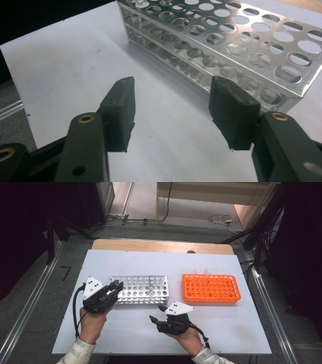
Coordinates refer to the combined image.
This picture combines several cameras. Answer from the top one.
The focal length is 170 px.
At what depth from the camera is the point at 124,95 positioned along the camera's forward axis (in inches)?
3.32

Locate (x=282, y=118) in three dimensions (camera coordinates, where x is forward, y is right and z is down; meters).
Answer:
(0.069, 0.051, 0.012)

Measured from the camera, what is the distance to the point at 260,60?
143mm

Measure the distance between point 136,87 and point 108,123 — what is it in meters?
0.153

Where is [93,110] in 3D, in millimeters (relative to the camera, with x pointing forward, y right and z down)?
(210, -86, 25)

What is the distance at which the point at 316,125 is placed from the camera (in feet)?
0.589

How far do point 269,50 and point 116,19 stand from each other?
0.293m

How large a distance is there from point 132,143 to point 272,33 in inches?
7.24

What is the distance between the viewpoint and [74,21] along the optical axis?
0.343 metres

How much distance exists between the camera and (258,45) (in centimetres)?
15.4

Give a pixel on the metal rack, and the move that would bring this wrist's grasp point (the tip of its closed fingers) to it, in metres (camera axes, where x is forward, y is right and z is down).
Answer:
(235, 41), offset (0.047, 0.064, -0.054)

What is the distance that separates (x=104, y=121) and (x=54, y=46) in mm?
291

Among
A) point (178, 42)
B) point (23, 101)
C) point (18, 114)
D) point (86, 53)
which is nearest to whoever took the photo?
point (178, 42)

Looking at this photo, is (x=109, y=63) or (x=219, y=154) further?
(x=109, y=63)

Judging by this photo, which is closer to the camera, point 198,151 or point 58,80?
point 198,151

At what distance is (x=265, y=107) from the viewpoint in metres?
0.149

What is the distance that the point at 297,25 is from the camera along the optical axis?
0.566ft

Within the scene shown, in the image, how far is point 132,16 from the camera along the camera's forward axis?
0.797ft
